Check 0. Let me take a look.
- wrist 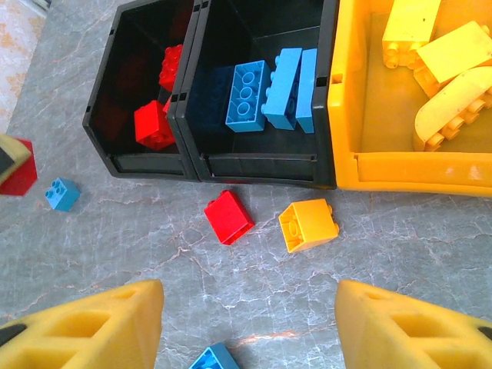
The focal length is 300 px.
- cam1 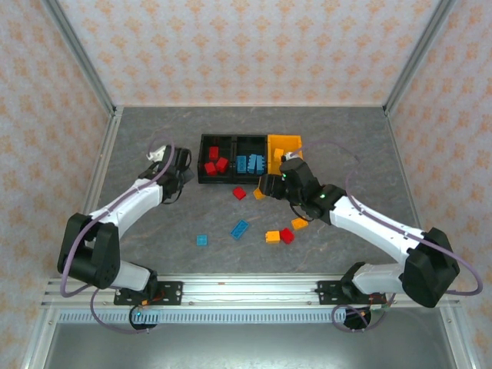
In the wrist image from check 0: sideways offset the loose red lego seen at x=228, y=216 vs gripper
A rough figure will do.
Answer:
Something like 19 millimeters left.
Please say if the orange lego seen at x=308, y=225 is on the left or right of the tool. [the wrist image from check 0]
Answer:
Should be right.
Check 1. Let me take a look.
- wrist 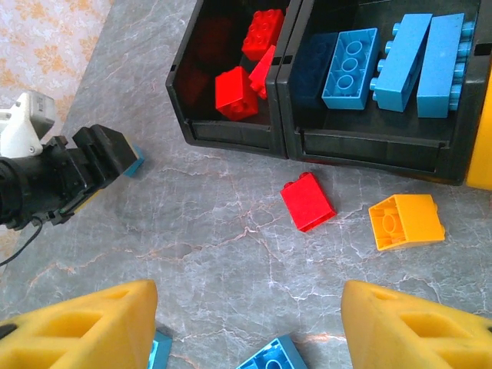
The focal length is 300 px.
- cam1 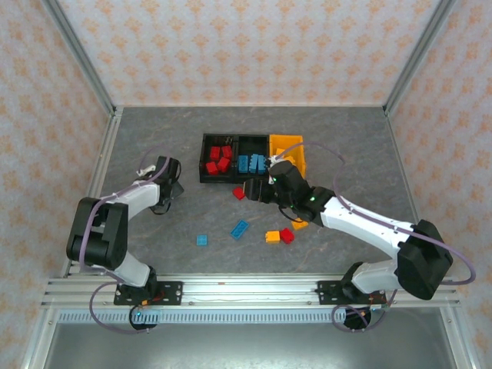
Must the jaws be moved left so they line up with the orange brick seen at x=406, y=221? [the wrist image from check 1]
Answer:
No.
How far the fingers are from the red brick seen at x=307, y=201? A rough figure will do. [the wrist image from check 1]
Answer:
158 millimeters, roughly.
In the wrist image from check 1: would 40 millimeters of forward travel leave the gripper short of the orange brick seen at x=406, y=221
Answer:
Yes.
